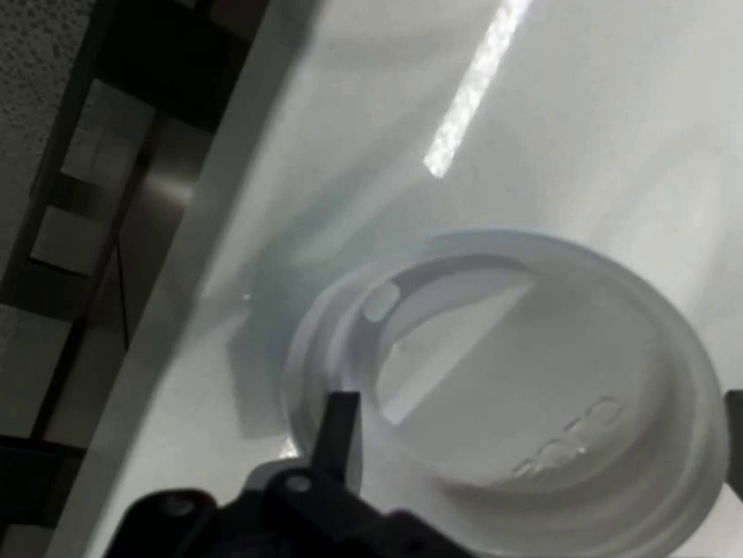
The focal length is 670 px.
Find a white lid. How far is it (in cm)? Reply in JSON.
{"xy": [522, 361], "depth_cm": 18.4}
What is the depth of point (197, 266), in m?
0.147
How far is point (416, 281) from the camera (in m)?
0.163
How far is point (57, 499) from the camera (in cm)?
26.8
